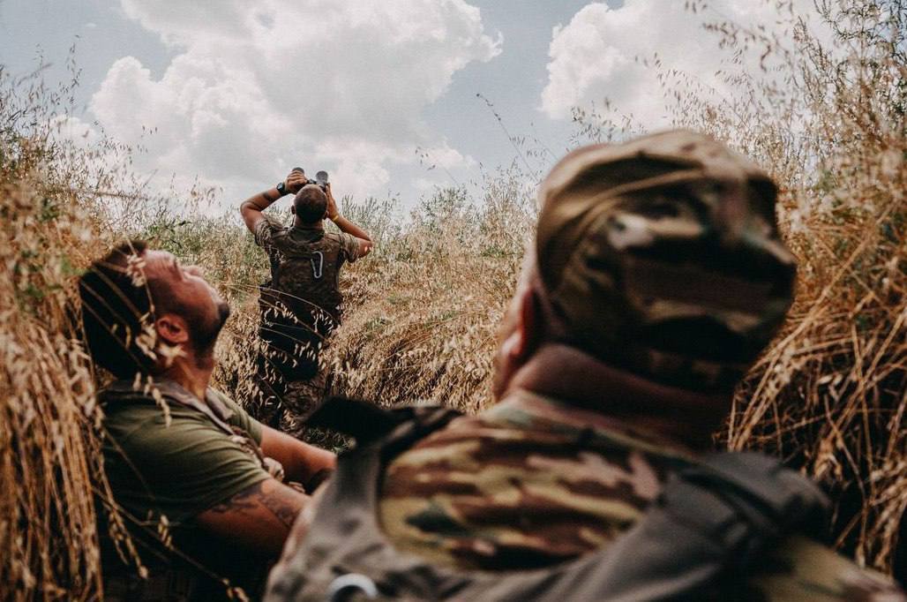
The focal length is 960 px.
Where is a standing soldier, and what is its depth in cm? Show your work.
Position in the image: (299, 293)
Edge pixels: (290, 433), (303, 171)
Size in the image = sqrt((303 - 290)^2 + (433 - 171)^2) = 262 px
Actual size ≈ 114.8 cm
Depth = focal length * actual size / size in the image = 960 * 114.8 / 262 = 420.6 cm
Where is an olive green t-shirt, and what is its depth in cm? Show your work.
Position in the image: (176, 451)
Edge pixels: (105, 437), (266, 473)
Size in the image = sqrt((266 - 105)^2 + (473 - 437)^2) = 165 px
Actual size ≈ 34.8 cm
Depth = focal length * actual size / size in the image = 960 * 34.8 / 165 = 202.5 cm
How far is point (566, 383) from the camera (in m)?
1.42
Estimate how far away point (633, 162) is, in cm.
142.0
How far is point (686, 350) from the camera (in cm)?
138.8
